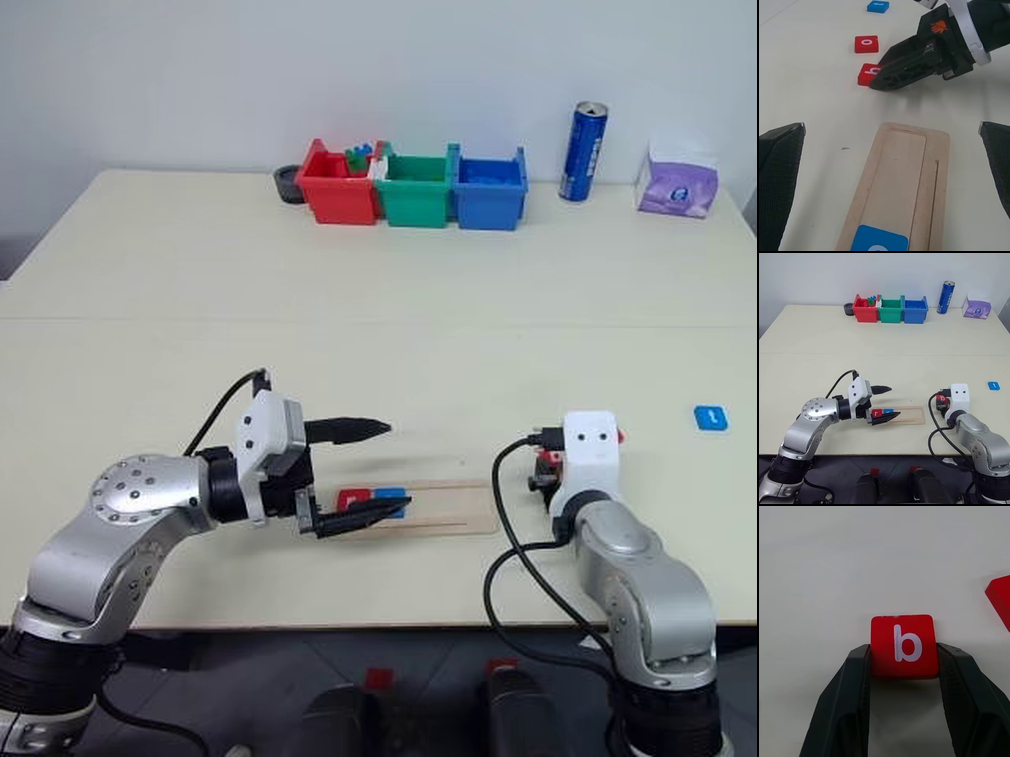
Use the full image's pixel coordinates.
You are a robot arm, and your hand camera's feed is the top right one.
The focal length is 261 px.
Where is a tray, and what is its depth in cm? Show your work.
Pixel: (901, 185)
Opposite edges: (855, 193), (944, 199)
Apparent size = √((944 − 855)² + (199 − 193)²) = 89 px
True size ≈ 6.0 cm
Depth = focal length × true size ÷ apparent size = 261 × 6.0 ÷ 89 = 17.6 cm
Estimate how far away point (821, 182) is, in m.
0.190
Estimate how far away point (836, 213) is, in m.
0.173
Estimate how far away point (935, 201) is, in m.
0.173
